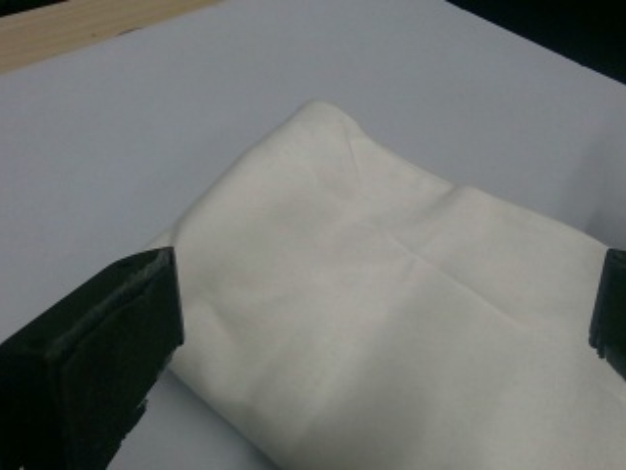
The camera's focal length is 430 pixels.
depth reading for the towel near <403, 324>: 15.3 cm
point <357, 218> distance to camera: 17.7 cm
point <560, 279> camera range: 16.2 cm
